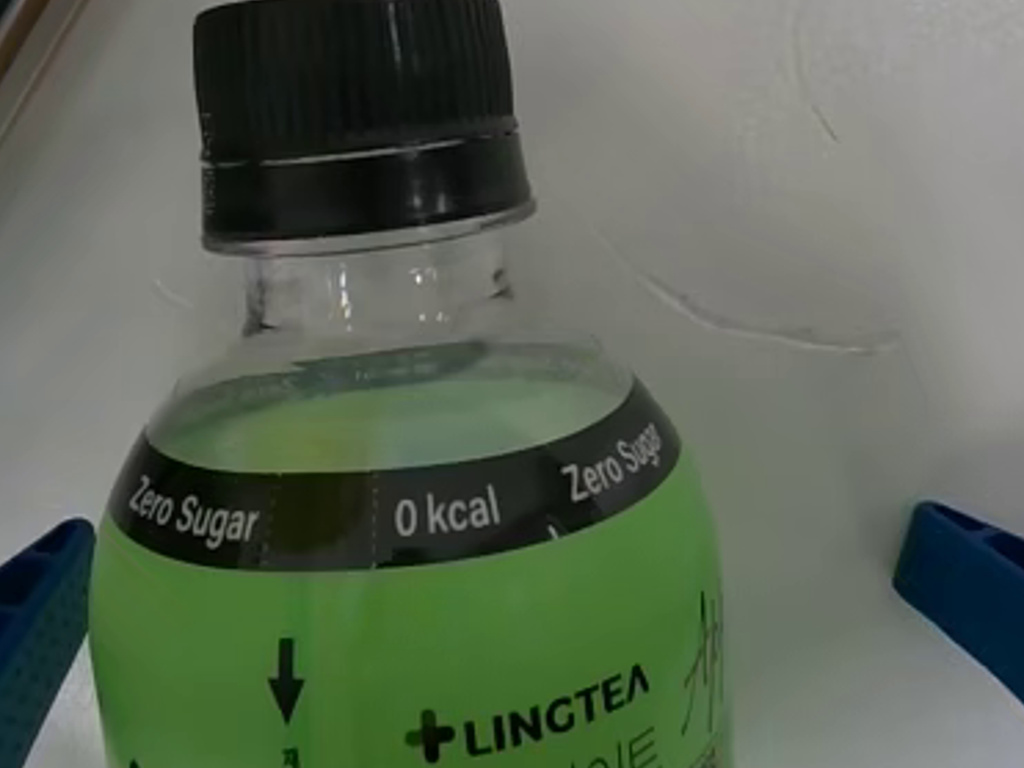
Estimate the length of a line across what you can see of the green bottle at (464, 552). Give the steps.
Physical size ≈ 5.7 cm
Opposite edges: (93, 580), (712, 534)
Size in the image = √((712 − 93)² + (580 − 534)²) = 621 px
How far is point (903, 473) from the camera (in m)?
0.136
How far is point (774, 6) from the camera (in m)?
0.130
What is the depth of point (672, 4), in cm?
13.1
